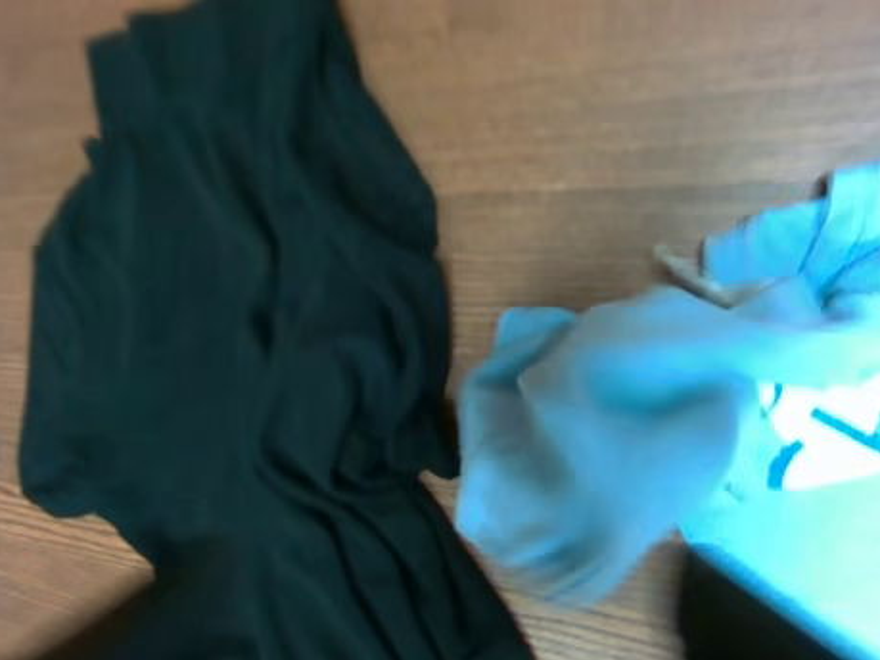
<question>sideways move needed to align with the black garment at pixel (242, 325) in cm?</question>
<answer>Left by 12.2 cm</answer>
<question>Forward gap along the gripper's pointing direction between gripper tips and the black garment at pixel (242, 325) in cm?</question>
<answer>25.4 cm</answer>
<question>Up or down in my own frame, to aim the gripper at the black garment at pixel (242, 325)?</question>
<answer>Down</answer>
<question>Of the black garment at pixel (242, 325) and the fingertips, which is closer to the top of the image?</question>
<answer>The black garment at pixel (242, 325)</answer>
